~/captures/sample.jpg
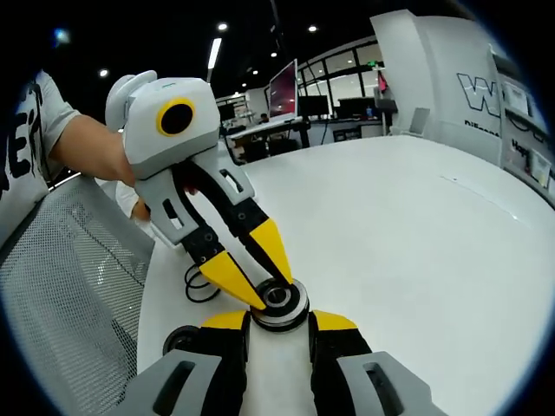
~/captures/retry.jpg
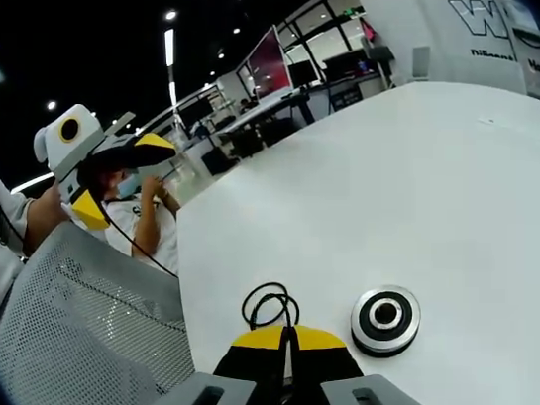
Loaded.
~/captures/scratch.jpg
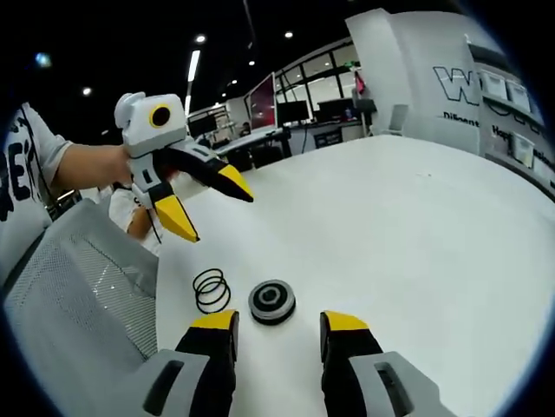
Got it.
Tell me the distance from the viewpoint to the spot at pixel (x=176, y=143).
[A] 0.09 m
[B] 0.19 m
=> B
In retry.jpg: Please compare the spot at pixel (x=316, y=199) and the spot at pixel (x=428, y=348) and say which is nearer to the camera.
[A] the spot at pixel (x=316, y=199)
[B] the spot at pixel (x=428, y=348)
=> B
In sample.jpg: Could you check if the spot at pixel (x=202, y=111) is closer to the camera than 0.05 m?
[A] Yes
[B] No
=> B
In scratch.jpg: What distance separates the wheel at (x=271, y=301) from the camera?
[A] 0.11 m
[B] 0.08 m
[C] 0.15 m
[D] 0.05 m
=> C
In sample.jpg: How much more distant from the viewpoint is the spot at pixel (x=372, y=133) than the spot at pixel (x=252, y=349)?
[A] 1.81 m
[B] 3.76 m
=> A
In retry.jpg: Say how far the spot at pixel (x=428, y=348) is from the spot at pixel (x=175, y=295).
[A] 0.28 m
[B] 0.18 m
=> A
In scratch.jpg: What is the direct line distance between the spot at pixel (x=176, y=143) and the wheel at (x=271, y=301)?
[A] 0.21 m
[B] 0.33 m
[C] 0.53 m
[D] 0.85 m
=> A
